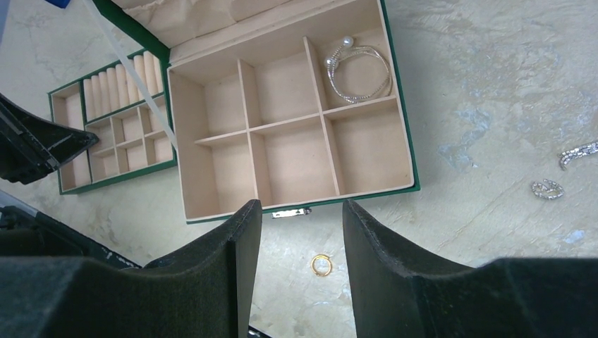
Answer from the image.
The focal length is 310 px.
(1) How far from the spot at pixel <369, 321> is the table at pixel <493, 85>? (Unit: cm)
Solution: Straight line: 26.9 centimeters.
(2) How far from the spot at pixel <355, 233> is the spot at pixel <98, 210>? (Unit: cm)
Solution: Straight line: 45.8 centimeters.
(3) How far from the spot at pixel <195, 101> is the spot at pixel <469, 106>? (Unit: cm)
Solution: Straight line: 28.7 centimeters.
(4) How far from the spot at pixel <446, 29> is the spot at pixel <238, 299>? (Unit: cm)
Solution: Straight line: 30.4 centimeters.
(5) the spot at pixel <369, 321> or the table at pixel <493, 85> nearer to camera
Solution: The spot at pixel <369, 321> is the nearer one.
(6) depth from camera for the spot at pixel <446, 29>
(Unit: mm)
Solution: It's 288 millimeters away.
